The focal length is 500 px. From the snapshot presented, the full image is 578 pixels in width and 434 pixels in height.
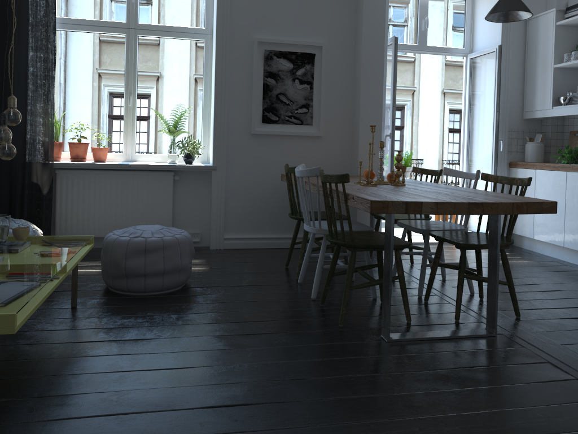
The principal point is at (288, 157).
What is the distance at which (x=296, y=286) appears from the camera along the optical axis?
3.43 meters

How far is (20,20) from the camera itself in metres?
4.08

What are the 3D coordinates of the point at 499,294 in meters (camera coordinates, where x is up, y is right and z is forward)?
(-0.93, 1.43, 3.37)

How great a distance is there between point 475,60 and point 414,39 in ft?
31.3

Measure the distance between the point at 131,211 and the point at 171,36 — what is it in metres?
1.77

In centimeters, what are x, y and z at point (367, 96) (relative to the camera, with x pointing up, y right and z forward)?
(57, 73, 466)

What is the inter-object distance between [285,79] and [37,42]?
2.15 meters

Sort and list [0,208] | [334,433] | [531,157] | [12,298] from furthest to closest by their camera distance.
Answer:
1. [12,298]
2. [531,157]
3. [0,208]
4. [334,433]

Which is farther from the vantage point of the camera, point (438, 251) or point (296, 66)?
point (296, 66)

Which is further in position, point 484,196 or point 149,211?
point 149,211

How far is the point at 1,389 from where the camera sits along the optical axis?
6.20ft

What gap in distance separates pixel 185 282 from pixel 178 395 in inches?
58.7

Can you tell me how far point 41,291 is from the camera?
197cm

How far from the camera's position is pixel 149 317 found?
8.95ft

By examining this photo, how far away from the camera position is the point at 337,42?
479cm

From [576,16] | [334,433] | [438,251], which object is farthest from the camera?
[576,16]

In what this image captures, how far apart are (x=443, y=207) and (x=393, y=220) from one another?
25cm

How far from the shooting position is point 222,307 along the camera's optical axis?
293 centimetres

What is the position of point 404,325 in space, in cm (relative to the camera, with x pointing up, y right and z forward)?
(-92, 63, 272)

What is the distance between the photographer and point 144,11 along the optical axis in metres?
4.88

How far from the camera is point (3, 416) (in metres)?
1.71

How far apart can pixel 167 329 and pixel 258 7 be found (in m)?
3.10

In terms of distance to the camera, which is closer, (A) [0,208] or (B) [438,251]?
(B) [438,251]
